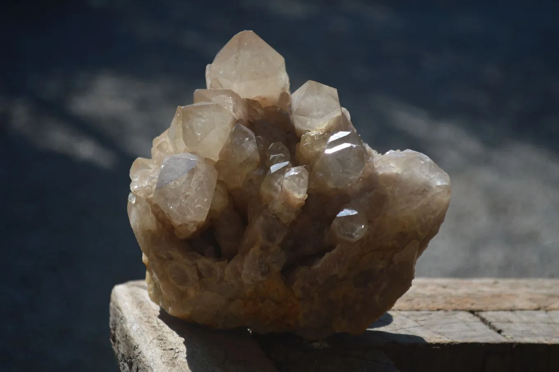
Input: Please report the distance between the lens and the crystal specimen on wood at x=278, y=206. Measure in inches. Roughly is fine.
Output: Looks like 15 in.
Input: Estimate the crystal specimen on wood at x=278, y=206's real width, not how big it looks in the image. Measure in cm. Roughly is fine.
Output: Best guess: 12 cm.
